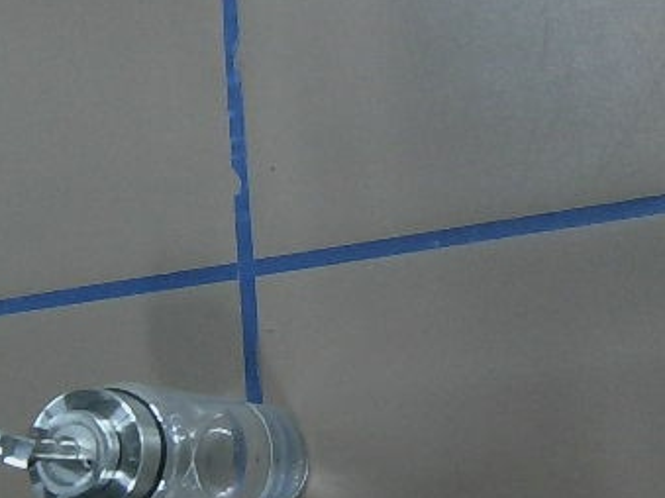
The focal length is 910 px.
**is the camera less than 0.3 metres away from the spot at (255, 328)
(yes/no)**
no

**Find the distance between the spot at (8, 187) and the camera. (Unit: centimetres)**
roughly 59.6 centimetres

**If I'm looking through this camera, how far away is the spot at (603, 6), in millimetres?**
roughly 498 millimetres

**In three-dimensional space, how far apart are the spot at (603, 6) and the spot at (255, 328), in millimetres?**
roughly 263 millimetres

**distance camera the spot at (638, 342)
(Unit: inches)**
roughly 17.9 inches

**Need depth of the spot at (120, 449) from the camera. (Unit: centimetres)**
roughly 35.0 centimetres

